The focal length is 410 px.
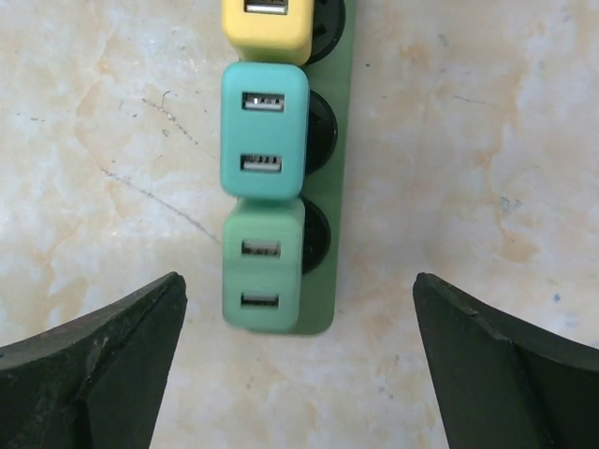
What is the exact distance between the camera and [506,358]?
0.080 metres

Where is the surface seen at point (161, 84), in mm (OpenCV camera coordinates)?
(-64, -65, 191)

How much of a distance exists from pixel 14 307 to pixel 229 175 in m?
0.171

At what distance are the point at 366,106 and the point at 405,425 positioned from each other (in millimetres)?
182

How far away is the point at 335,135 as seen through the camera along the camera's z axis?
0.167 m

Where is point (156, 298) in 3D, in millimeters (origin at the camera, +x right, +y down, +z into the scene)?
(-43, 22, 122)

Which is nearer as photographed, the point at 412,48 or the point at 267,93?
the point at 267,93

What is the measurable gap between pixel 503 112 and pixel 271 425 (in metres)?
0.210

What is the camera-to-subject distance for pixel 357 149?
0.197 m

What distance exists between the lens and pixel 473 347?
0.097 m

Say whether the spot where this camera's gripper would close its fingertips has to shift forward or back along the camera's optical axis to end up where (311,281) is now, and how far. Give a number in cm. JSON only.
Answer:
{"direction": "forward", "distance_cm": 3.2}

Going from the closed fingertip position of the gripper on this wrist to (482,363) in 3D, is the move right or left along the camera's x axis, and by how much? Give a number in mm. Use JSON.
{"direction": "right", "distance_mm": 42}

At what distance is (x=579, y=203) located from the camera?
0.203 meters

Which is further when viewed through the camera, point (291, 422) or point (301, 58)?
point (291, 422)

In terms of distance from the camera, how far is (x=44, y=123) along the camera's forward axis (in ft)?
0.640

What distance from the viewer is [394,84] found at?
19.0 cm

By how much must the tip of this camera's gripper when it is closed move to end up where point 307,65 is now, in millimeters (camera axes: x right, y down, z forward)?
(2, -85, 13)

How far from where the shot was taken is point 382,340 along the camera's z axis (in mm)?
221

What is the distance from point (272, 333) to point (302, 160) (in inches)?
4.96

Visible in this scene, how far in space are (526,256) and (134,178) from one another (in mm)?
205

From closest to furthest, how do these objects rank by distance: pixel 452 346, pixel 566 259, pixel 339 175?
pixel 452 346 < pixel 339 175 < pixel 566 259

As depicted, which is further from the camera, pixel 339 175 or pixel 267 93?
pixel 339 175

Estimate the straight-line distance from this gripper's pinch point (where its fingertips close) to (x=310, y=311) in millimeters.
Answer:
41

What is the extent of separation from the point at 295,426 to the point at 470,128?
0.623 feet

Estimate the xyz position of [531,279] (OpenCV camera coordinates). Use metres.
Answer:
(0.125, 0.029, 0.212)

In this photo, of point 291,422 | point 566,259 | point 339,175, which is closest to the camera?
point 339,175

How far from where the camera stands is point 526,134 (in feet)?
0.639
